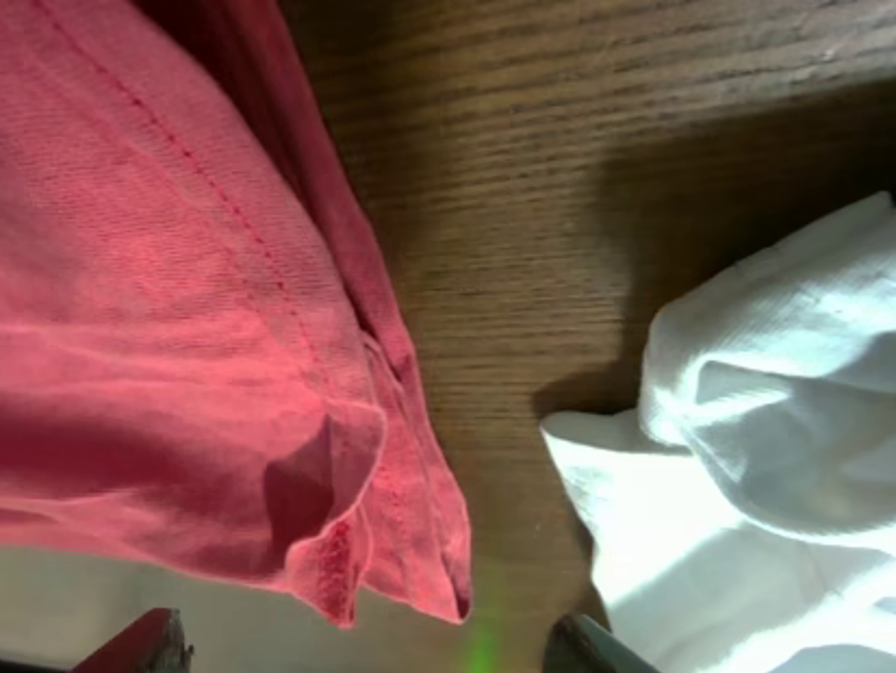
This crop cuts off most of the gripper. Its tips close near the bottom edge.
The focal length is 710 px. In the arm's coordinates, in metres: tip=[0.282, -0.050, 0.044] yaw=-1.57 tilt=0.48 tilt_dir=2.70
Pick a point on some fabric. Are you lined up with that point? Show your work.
Fabric: at (816, 498)
Where the gripper would land: (426, 381)
Offset right in the image ≈ 0.056 m
Offset up in the image ≈ 0.014 m (measured in the arm's xy plane; from this camera angle, the point appears below the landing spot)
Image right, in the arm's axes = (cos(yaw), sin(yaw)) = (cos(-1.57), sin(-1.57)) = (0.001, -1.000)
Image up, in the arm's axes = (-sin(yaw), cos(yaw)) = (1.000, 0.001)
Move = offset right × image right + offset up × image up = 0.056 × (0.001, -1.000) + 0.014 × (1.000, 0.001) = (0.014, -0.056) m
New position = tip + move = (0.282, -0.050) + (0.014, -0.056) = (0.296, -0.106) m
Distance to move = √(0.014² + (-0.056)²) = 0.058 m
Lined up (within 0.02 m)? 0.058 ≥ 0.02, so no
